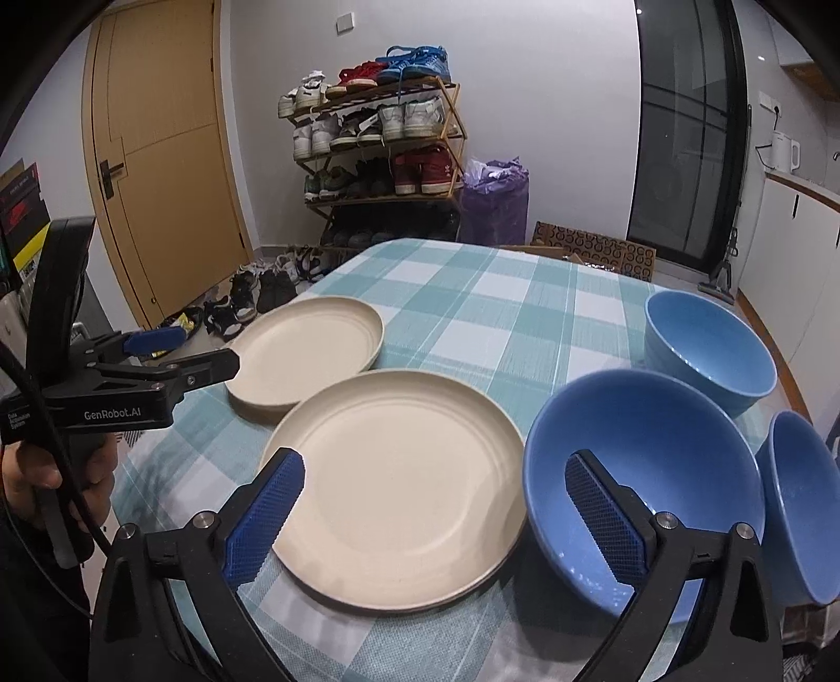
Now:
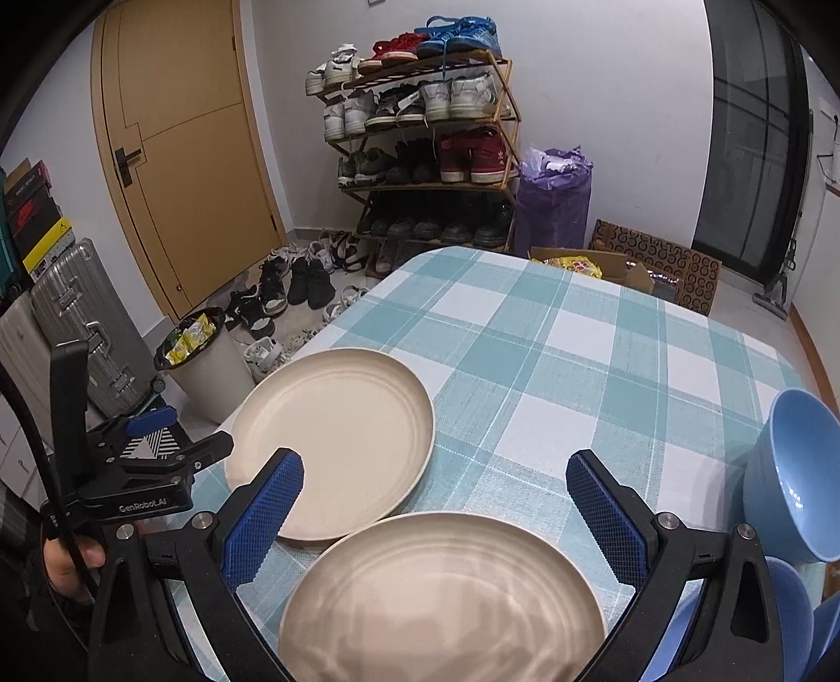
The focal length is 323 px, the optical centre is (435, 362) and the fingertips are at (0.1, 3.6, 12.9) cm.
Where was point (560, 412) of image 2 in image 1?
[482, 328]
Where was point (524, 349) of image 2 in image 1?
[454, 294]
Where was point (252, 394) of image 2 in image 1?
[245, 331]
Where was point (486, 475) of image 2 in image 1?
[424, 365]
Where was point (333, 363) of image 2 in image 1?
[308, 310]
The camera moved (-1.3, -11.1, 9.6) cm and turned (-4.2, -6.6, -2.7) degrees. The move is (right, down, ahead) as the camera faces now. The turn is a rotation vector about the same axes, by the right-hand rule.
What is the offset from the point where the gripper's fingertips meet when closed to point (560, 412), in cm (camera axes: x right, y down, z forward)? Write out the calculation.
Match in image 1: (482, 328)
Lens distortion: small
Corrected for the turn = (482, 328) rotated by (4.2, 6.6, 2.7) degrees = (524, 306)
Parallax in y = 306 − 412 = -106 px
Pixels from centre = 306 − 362 = -56 px
Depth = (focal length × move down − pixels from centre × move ahead) / parallax = (323 × (-11.1) − (-56) × 9.6) / (-106) = (-3585.3 − (-537.6)) / (-106) = -3047.7 / (-106) = 28.8 cm
Right of the camera ≈ 11.8 cm
Down from the camera ≈ 4.7 cm
Offset = (right, down, depth) − fingertips = (11.8, 4.7, 28.8) − (0.1, 3.6, 12.9) = (11.7, 1.1, 15.9) cm
Between the fingers? no
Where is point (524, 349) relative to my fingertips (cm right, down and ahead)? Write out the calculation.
Match in image 1: (454, 294)
Lens distortion: small
Corrected for the turn = (454, 294) rotated by (4.2, 6.6, 2.7) degrees = (496, 270)
Parallax in y = 270 − 349 = -79 px
Pixels from centre = 270 − 362 = -92 px
Depth = (focal length × move down − pixels from centre × move ahead) / parallax = (323 × (-11.1) − (-92) × 9.6) / (-79) = (-3585.3 − (-883.2)) / (-79) = -2702.1 / (-79) = 34.2 cm
Right of the camera ≈ 9.7 cm
Down from the camera ≈ -1.5 cm
Offset = (right, down, depth) − fingertips = (9.7, -1.5, 34.2) − (0.1, 3.6, 12.9) = (9.6, -5.1, 21.3) cm
Between the fingers? no
